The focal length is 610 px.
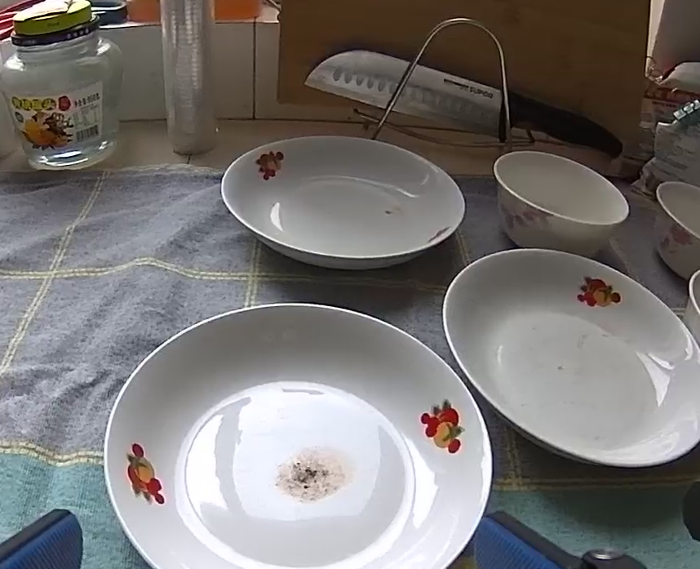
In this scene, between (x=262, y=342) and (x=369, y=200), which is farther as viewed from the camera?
(x=369, y=200)

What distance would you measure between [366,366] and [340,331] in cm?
2.4

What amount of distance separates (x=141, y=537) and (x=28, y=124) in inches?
16.47

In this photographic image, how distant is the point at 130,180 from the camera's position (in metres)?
0.498

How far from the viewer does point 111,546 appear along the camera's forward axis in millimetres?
246

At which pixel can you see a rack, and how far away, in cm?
(503, 80), 50.7 cm

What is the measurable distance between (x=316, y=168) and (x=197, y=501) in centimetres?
32.4

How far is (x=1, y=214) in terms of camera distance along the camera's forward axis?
17.58 inches

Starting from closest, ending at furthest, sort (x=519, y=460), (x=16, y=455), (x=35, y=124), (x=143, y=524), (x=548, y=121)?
(x=143, y=524) → (x=16, y=455) → (x=519, y=460) → (x=35, y=124) → (x=548, y=121)

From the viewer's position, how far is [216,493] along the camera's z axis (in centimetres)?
27.2

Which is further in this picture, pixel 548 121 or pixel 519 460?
pixel 548 121

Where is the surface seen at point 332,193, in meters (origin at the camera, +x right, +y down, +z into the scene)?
(-0.014, -0.075, 0.501)

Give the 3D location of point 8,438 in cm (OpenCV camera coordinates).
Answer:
(-18.0, 7.8, 27.8)

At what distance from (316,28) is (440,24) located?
0.107 meters

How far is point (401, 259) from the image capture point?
1.321ft

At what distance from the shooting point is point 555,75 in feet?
1.752

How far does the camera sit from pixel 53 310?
1.206ft

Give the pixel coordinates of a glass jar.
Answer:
[61,94]

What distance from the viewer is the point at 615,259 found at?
487 mm

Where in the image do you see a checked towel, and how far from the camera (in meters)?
(27,282), 0.389 meters
